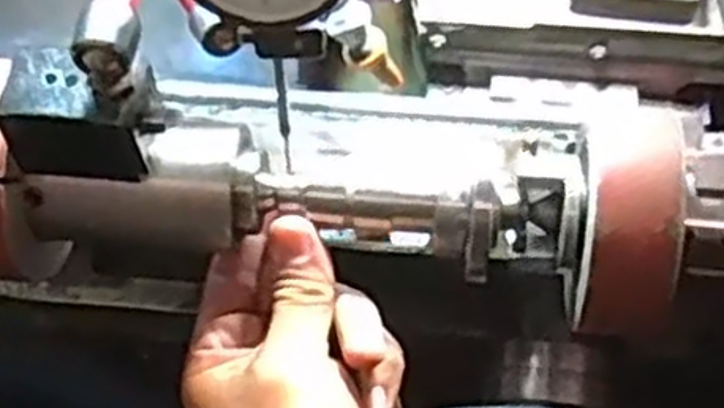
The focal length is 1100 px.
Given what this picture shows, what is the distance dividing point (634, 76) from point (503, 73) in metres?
0.07

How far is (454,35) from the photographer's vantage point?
551 millimetres

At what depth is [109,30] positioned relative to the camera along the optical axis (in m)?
0.35

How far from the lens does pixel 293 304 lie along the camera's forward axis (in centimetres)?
39.9

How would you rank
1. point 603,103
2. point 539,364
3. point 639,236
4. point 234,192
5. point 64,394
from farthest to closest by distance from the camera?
point 64,394, point 603,103, point 539,364, point 234,192, point 639,236

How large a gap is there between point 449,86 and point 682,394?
1.260 feet

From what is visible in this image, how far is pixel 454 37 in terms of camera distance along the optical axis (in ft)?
1.81

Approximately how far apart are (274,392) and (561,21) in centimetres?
25.0

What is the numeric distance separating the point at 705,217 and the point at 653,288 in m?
0.03

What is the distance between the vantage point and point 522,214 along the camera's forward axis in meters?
0.40

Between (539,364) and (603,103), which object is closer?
(539,364)

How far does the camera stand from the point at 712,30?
528 millimetres

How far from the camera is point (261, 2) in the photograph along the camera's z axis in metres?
0.34

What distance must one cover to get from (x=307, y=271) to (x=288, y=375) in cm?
4.0

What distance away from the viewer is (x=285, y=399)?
37.9 cm

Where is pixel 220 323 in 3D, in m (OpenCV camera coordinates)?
(-0.054, 0.046, 0.422)

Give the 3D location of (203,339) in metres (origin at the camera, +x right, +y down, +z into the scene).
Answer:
(-0.061, 0.052, 0.421)

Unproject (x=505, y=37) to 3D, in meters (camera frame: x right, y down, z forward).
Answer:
(0.071, -0.083, 0.543)

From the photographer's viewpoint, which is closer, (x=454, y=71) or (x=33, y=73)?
(x=33, y=73)

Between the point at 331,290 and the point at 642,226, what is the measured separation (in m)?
0.12

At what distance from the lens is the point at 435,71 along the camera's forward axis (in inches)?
23.32

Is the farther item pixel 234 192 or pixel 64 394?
pixel 64 394

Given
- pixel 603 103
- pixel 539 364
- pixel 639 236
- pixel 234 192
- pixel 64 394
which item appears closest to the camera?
pixel 639 236
